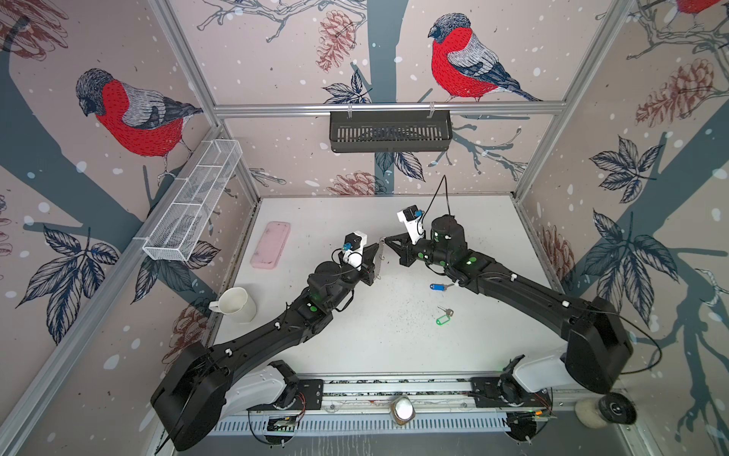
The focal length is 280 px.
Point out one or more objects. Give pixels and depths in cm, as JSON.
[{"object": "green tagged key", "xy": [443, 319], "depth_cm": 88.3}, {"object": "pink plastic case", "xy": [267, 254], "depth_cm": 103.0}, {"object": "blue tagged key", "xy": [441, 287], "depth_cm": 95.2}, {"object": "white wire mesh shelf", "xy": [205, 178], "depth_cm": 87.9}]
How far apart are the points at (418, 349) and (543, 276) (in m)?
0.532
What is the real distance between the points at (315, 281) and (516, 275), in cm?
40.7
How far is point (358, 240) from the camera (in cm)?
63.4
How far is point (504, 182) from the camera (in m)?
1.230
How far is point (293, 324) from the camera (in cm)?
55.8
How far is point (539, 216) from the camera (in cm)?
112.9
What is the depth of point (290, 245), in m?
1.093
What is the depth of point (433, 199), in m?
0.675
